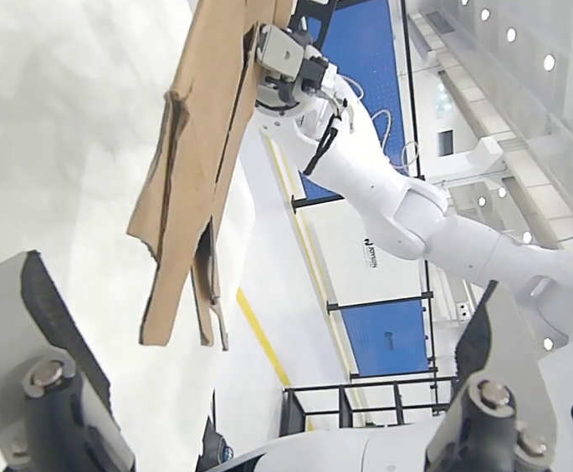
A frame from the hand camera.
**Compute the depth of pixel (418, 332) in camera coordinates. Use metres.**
3.98 metres.

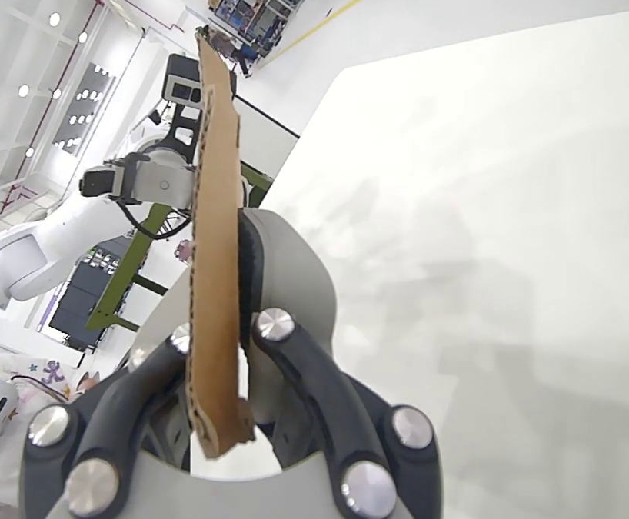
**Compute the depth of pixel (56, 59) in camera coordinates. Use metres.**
4.49 metres.

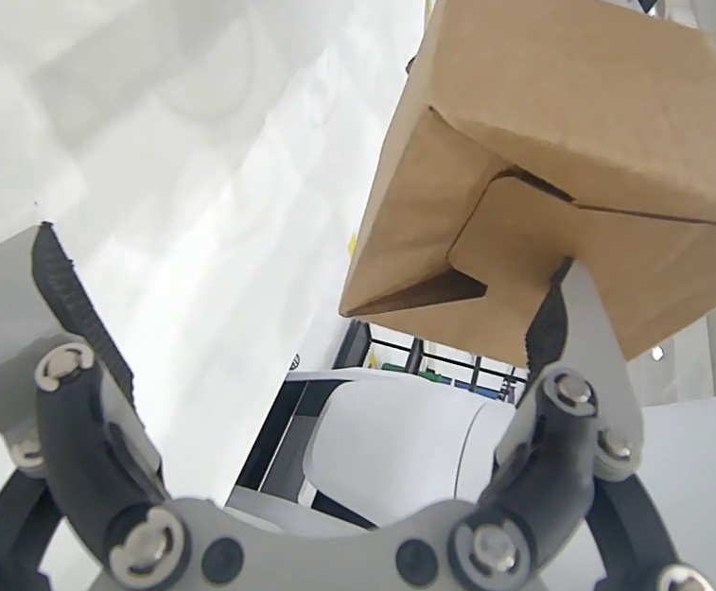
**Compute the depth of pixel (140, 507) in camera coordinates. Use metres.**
0.07 metres.

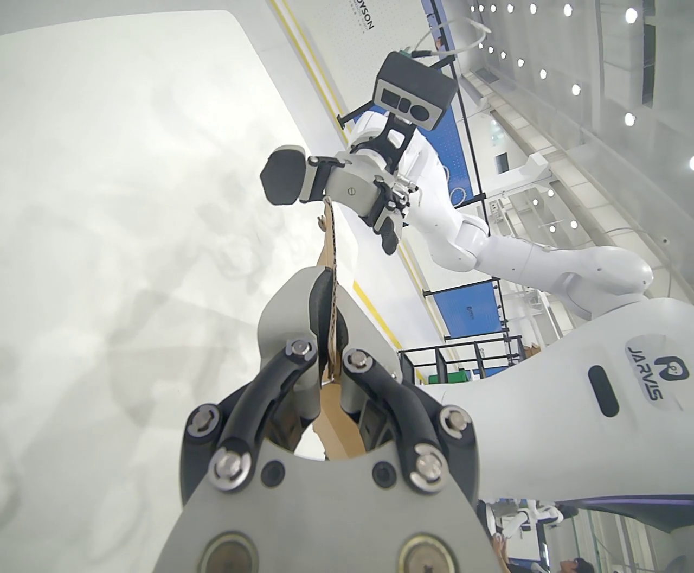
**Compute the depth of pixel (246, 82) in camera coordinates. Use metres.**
0.45 metres.

